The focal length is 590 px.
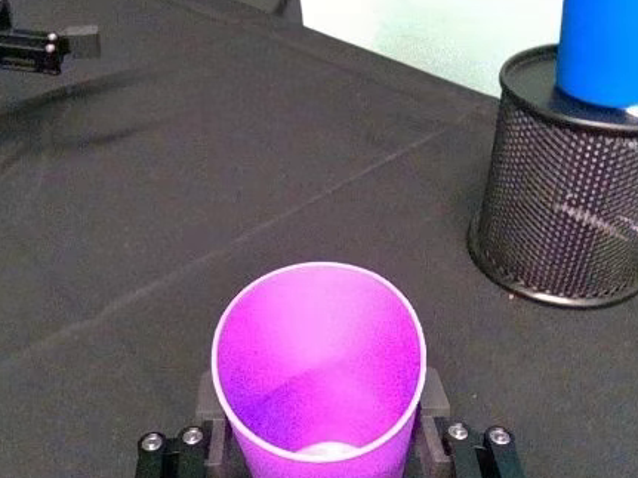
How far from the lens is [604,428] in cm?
23.9

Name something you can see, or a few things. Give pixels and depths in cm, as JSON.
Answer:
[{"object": "pen holder", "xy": [582, 196], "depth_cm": 25.1}, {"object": "purple cup", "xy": [319, 352], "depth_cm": 17.8}]

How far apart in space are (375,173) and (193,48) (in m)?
0.281

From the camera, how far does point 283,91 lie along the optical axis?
18.93 inches

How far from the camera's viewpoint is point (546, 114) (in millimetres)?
239

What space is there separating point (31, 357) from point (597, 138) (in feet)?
0.863

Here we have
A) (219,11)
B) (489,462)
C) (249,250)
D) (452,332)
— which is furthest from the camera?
(219,11)

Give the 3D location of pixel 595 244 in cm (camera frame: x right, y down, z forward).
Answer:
(12.1, 0.2, 26.5)

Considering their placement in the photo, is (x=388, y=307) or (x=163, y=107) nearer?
(x=388, y=307)

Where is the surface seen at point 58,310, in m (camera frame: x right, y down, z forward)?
(-0.132, 0.036, 0.289)

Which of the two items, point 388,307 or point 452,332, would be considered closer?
point 388,307

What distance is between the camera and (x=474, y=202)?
35.7 centimetres

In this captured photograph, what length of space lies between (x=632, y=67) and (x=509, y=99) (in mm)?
48

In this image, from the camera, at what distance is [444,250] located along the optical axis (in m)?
0.322

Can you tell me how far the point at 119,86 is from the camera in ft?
1.621

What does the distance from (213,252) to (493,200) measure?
5.88 inches

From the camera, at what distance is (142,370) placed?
0.261m

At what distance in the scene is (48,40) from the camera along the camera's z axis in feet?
1.066
